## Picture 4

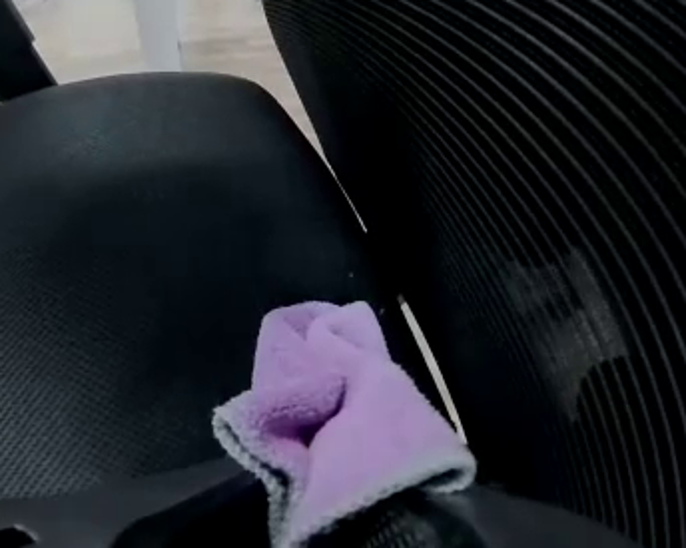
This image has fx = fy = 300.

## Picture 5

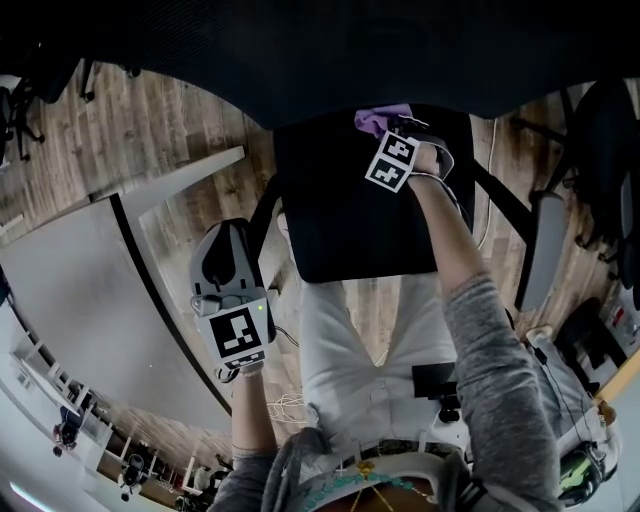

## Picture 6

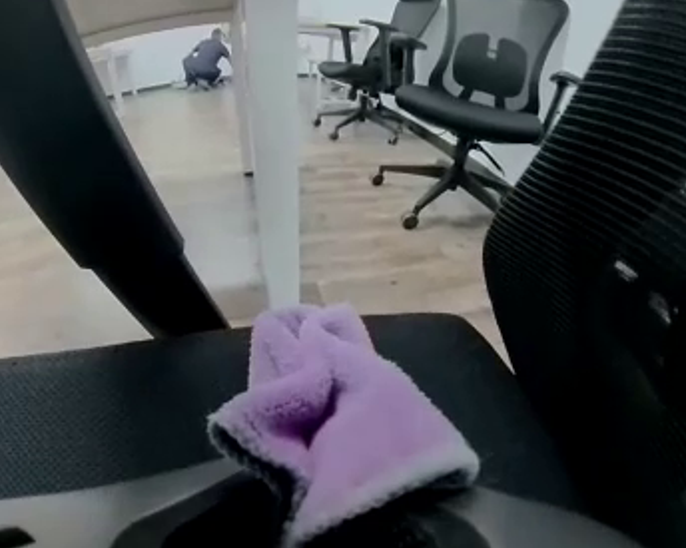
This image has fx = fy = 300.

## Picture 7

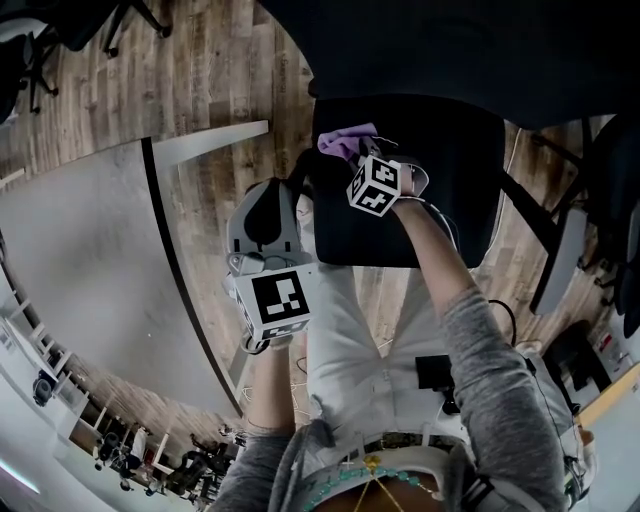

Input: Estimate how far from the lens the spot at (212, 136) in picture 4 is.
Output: 6.2 inches
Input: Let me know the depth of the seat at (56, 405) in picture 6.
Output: 3.7 inches
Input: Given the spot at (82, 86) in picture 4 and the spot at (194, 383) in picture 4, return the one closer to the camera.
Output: the spot at (194, 383) in picture 4
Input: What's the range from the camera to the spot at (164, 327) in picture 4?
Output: 4.2 inches
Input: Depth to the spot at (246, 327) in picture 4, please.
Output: 4.7 inches
